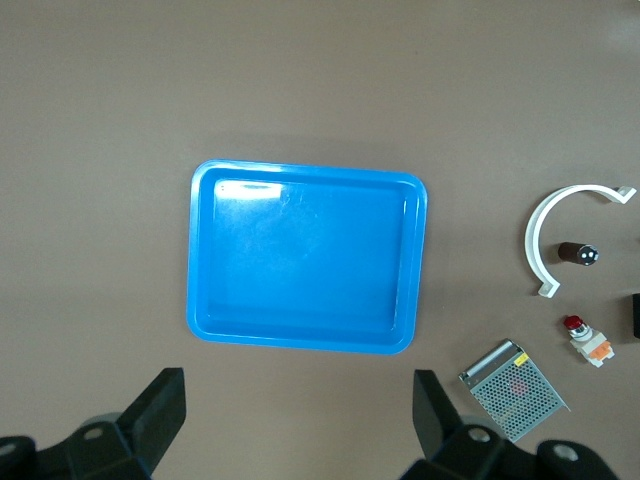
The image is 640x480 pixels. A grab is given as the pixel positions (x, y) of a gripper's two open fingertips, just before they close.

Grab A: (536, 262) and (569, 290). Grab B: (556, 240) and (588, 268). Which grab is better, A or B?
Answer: B

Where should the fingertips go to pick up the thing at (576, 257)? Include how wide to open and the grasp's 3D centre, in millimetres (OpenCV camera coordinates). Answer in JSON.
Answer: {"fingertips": [[570, 269], [578, 236]], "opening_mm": 51, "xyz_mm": [373, 13, 572]}

